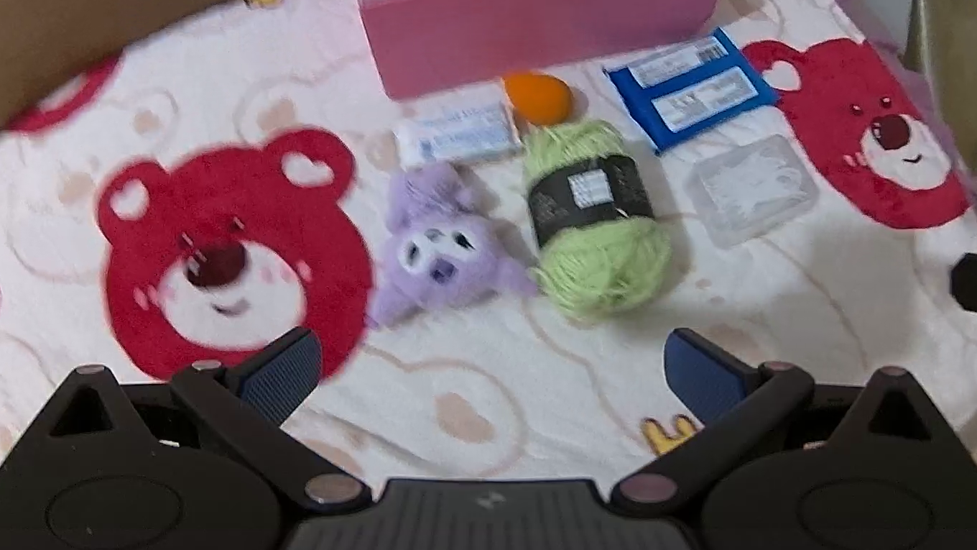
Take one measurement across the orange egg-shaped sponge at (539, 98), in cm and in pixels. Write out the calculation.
Real size ≈ 4.8 cm
Endpoints: (509, 102), (574, 95)
Size in pixels = √((574 − 509)² + (102 − 95)²) = 65 px
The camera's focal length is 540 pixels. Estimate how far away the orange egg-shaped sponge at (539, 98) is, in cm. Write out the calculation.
Depth = focal length × real size / size in pixels = 540 × 4.8 / 65 = 39.9 cm
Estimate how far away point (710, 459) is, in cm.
6.5
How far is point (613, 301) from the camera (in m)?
0.294
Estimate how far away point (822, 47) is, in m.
0.419
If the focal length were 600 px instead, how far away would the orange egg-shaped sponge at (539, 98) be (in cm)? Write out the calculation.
Depth = focal length × real size / size in pixels = 600 × 4.8 / 65 = 44.3 cm
